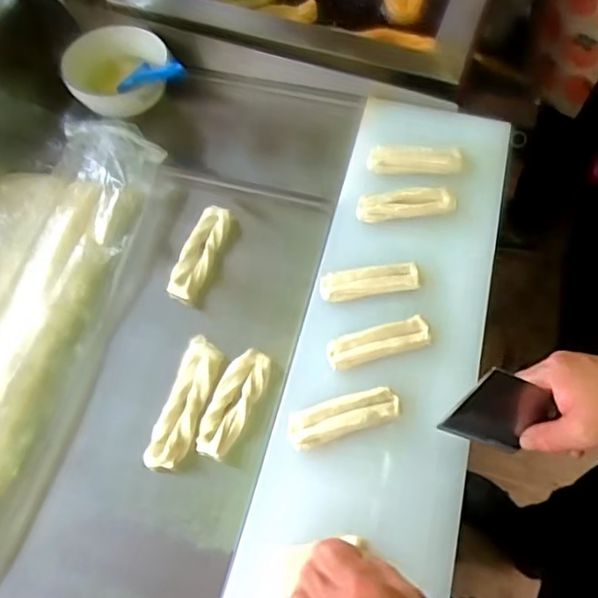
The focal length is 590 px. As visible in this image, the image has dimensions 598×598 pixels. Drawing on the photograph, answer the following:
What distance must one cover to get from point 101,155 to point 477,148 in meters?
0.46

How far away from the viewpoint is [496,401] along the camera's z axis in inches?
18.44

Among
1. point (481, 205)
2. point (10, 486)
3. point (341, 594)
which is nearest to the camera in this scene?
point (341, 594)

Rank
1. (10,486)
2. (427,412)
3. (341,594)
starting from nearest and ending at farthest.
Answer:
(341,594)
(10,486)
(427,412)

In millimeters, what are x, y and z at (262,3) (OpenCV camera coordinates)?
(-67, -541, 1087)

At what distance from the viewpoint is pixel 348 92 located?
30.85 inches

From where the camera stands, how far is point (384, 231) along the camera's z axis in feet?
2.24

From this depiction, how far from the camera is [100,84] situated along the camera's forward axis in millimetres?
792

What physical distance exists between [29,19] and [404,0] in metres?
0.70

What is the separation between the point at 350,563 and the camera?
41.3cm

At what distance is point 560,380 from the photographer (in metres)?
0.47

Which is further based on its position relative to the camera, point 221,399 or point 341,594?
point 221,399

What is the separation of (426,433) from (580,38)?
3.042ft

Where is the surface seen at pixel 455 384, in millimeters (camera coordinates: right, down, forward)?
(163, 89, 615)

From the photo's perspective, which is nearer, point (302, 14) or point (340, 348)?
point (340, 348)

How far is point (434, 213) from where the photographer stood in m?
0.68

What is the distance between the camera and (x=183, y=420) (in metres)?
0.57

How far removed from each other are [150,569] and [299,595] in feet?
0.60

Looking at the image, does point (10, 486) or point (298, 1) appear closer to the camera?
point (10, 486)

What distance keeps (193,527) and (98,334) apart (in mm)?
221

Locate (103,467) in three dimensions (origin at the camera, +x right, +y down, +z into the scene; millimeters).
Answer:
(-185, 160, 562)

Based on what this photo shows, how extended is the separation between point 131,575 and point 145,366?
202 mm

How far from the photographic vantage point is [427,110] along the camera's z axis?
0.77m
